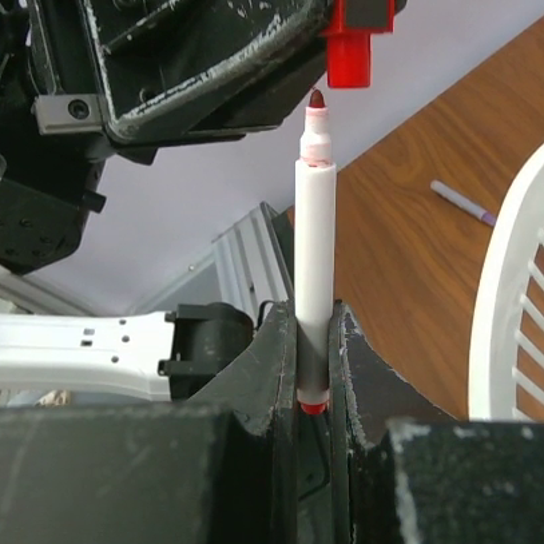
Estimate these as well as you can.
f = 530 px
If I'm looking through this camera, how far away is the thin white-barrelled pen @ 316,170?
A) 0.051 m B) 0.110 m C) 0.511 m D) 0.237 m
B)
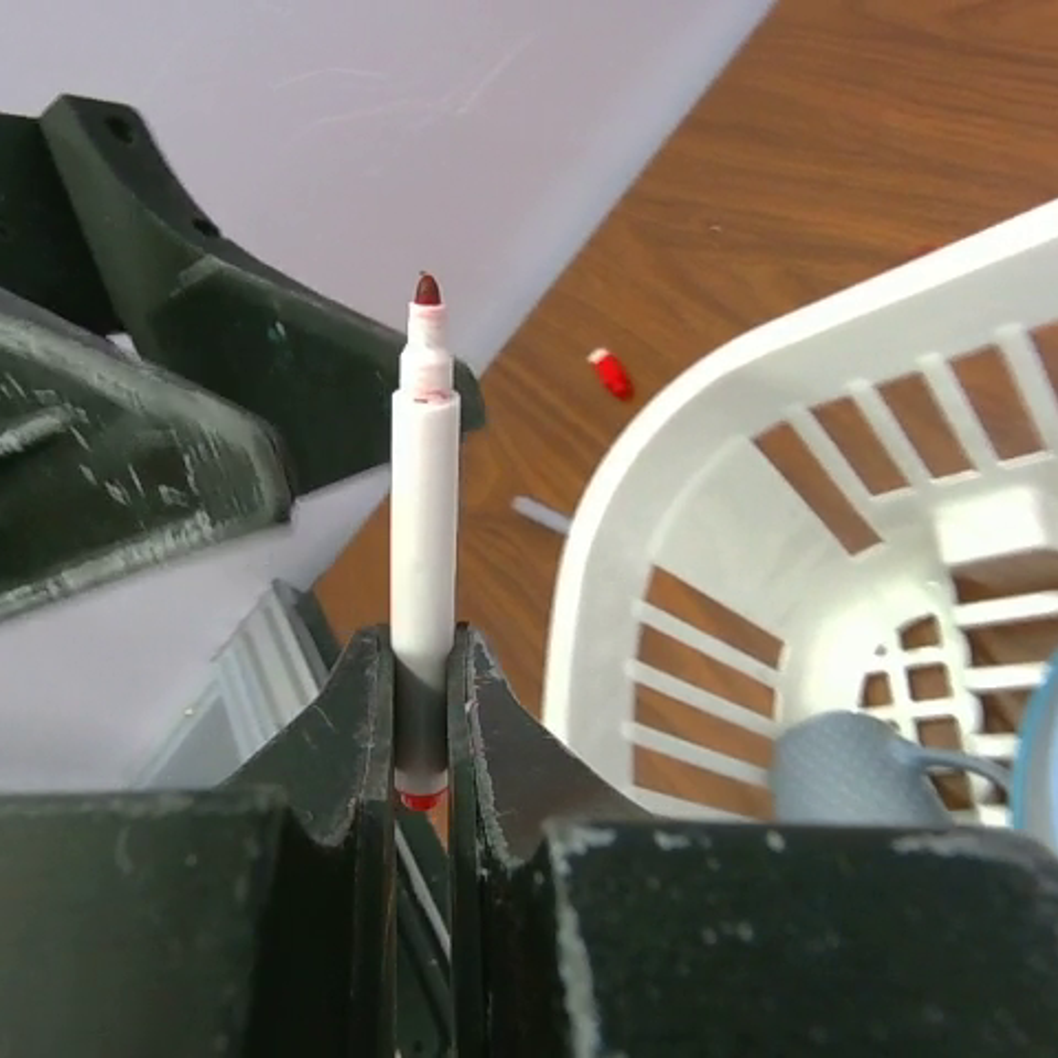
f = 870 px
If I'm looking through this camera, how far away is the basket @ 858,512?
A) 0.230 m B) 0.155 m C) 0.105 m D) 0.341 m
D)
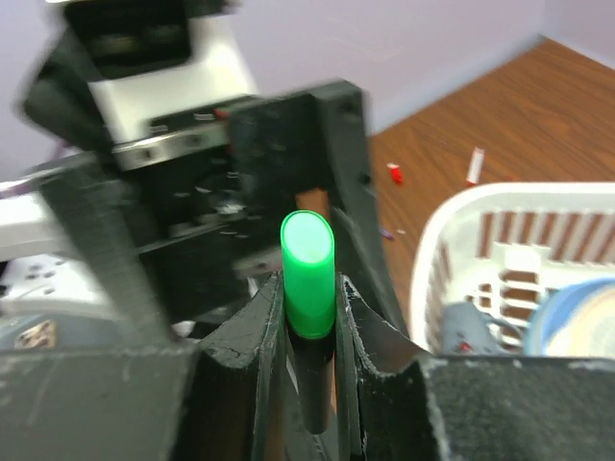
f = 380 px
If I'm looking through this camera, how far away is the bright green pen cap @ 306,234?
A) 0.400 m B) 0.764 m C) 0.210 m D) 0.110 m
D)
